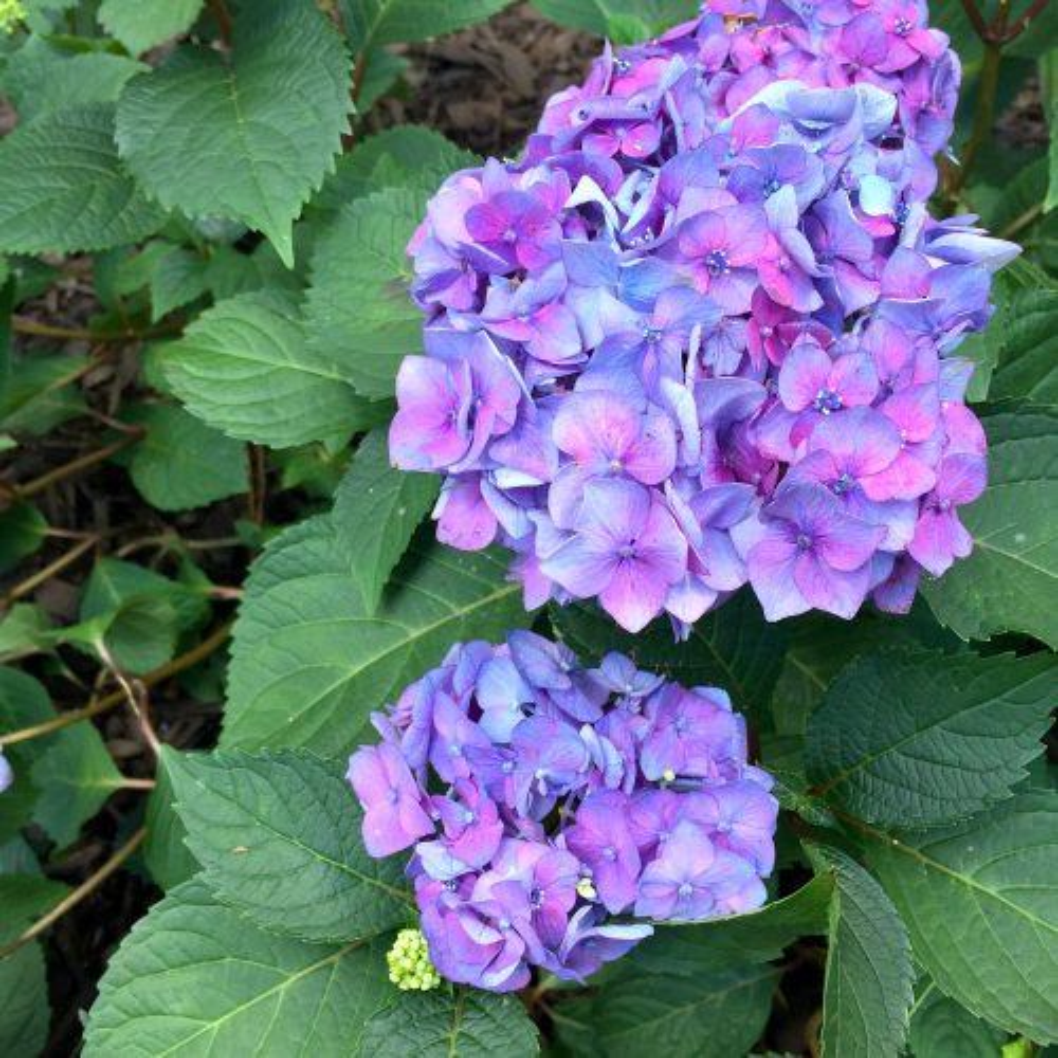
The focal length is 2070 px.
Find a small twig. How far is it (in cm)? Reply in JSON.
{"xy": [132, 697], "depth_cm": 71.9}
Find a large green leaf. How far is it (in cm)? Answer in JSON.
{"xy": [348, 637], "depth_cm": 64.4}
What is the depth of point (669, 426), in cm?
50.9
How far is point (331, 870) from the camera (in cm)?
55.6
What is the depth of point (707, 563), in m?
0.519
